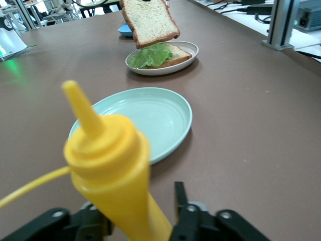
<question>What planar nudge makes the fingers point straight at the mustard bottle located at x=112, y=171 in meters? Return JSON. Count right and down as positive.</question>
<answer>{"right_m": -0.012, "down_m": -0.046}</answer>
<question>Depth to the mustard bottle located at x=112, y=171, please. Measure in meters. Return JSON.</question>
<answer>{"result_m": 0.087}</answer>
